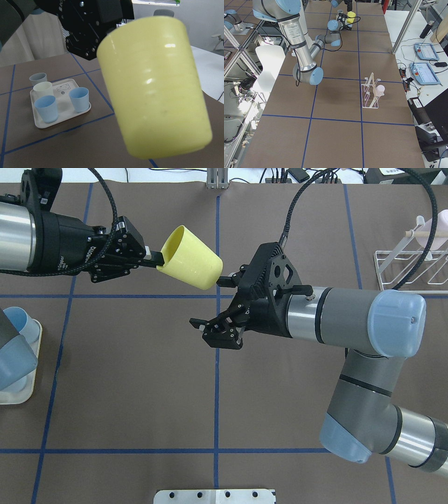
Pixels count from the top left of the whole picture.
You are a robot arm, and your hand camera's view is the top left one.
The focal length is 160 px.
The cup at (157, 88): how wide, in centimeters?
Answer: 7.9 centimeters
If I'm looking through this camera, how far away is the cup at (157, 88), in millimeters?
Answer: 124 millimeters
